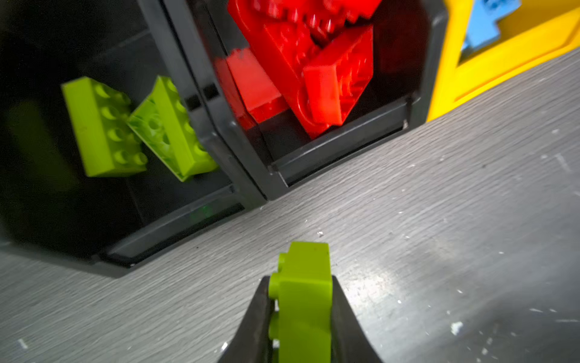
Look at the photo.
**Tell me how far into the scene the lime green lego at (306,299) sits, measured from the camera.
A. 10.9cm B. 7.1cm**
B

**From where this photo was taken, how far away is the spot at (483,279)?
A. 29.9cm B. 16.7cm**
B

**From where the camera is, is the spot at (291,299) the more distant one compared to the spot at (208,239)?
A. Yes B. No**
B

